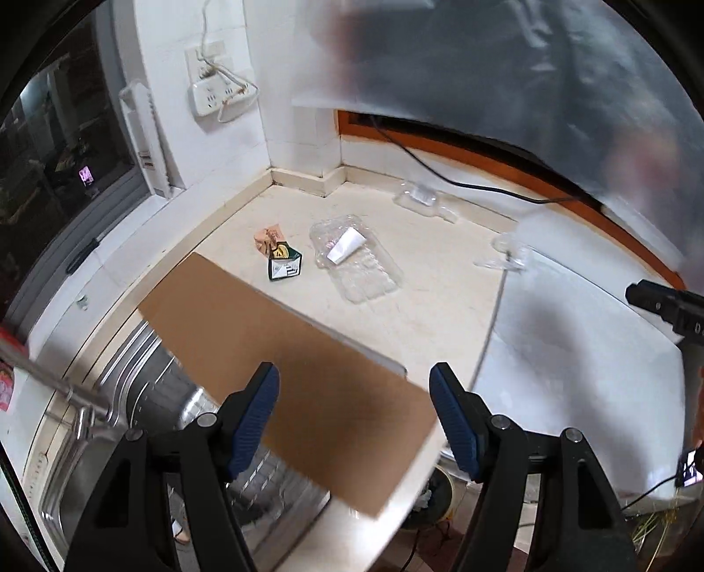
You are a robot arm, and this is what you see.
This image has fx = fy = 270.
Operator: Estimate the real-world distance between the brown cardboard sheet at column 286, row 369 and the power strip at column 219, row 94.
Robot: I'd say 480 mm.
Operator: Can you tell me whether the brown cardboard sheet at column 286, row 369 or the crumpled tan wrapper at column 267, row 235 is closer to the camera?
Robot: It's the brown cardboard sheet.
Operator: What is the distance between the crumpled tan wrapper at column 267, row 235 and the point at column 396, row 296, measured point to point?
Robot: It comes to 243 mm.
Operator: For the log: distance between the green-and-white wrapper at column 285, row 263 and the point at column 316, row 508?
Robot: Just about 343 mm.
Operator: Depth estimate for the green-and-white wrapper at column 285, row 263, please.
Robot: I'd estimate 410 mm.
